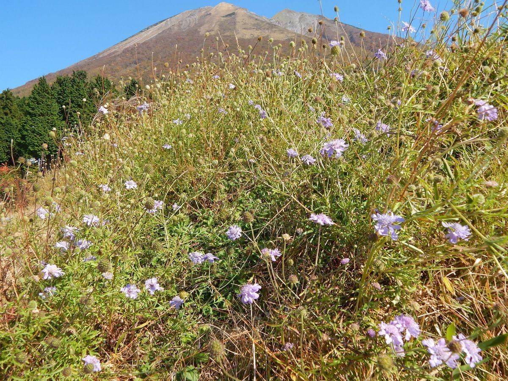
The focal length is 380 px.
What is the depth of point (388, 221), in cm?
42.0
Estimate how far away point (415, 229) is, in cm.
52.0
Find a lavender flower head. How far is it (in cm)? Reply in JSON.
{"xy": [440, 353], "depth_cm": 38.1}
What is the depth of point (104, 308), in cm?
52.3
